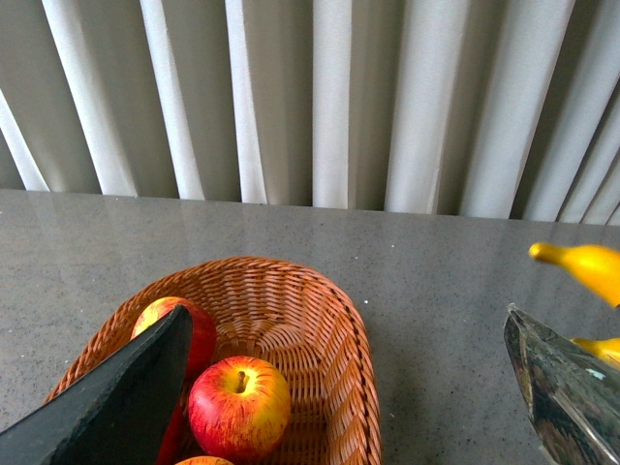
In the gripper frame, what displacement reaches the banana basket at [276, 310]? left by 0.044 meters, down by 0.210 meters, forward by 0.249 meters
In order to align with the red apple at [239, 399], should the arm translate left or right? left
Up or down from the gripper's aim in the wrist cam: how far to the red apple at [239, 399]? down by 0.155 meters
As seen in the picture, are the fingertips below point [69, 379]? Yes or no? no
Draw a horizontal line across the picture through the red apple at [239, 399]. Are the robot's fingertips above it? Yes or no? yes
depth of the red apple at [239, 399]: around 0.260 meters
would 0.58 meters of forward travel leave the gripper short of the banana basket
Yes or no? no
